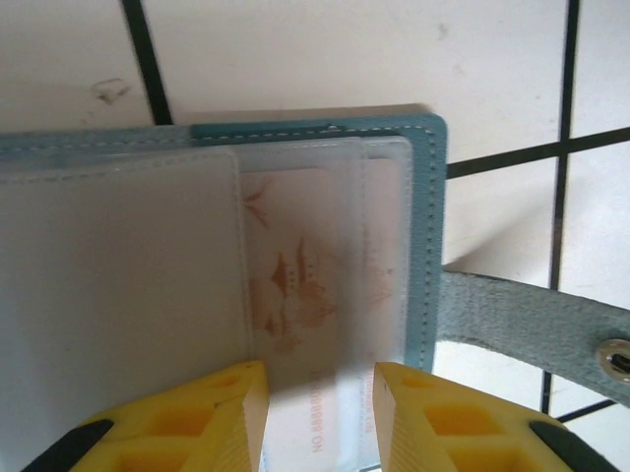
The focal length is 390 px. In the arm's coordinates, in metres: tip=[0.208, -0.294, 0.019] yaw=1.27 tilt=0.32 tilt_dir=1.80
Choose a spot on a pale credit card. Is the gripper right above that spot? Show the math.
Pale credit card: pixel (296, 285)
Spot straight below the gripper: (313, 368)
Offset right in the image ~ -0.004 m
Offset up in the image ~ 0.023 m
Image right, in the arm's axes = (cos(yaw), sin(yaw)) = (cos(1.27), sin(1.27)) = (0.296, 0.955)
Image up, in the arm's axes = (-sin(yaw), cos(yaw)) = (-0.955, 0.296)
Move = offset right * image right + offset up * image up = -0.004 * (0.296, 0.955) + 0.023 * (-0.955, 0.296) = (-0.023, 0.003) m
Goal = tip + move = (0.208, -0.294) + (-0.023, 0.003) = (0.185, -0.291) m
Distance to move = sqrt((-0.023)**2 + 0.003**2) = 0.023 m
Lined up (within 0.02 m)? 0.023 >= 0.02, so no
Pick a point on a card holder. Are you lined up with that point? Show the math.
Card holder: pixel (425, 247)
Spot straight below the gripper: (313, 368)
Offset right in the image ~ 0.030 m
Offset up in the image ~ 0.028 m
Image right, in the arm's axes = (cos(yaw), sin(yaw)) = (cos(1.27), sin(1.27)) = (0.296, 0.955)
Image up, in the arm's axes = (-sin(yaw), cos(yaw)) = (-0.955, 0.296)
Move = offset right * image right + offset up * image up = 0.030 * (0.296, 0.955) + 0.028 * (-0.955, 0.296) = (-0.018, 0.037) m
Goal = tip + move = (0.208, -0.294) + (-0.018, 0.037) = (0.190, -0.257) m
Distance to move = sqrt((-0.018)**2 + 0.037**2) = 0.041 m
Lined up (within 0.02 m)? 0.041 >= 0.02, so no
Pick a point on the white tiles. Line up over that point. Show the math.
White tiles: pixel (325, 50)
Spot straight below the gripper: (313, 368)
Offset right in the image ~ 0.004 m
Offset up in the image ~ 0.074 m
Image right, in the arm's axes = (cos(yaw), sin(yaw)) = (cos(1.27), sin(1.27)) = (0.296, 0.955)
Image up, in the arm's axes = (-sin(yaw), cos(yaw)) = (-0.955, 0.296)
Move = offset right * image right + offset up * image up = 0.004 * (0.296, 0.955) + 0.074 * (-0.955, 0.296) = (-0.069, 0.026) m
Goal = tip + move = (0.208, -0.294) + (-0.069, 0.026) = (0.139, -0.268) m
Distance to move = sqrt((-0.069)**2 + 0.026**2) = 0.074 m
Lined up before the move (within 0.02 m)? 0.074 >= 0.02, so no
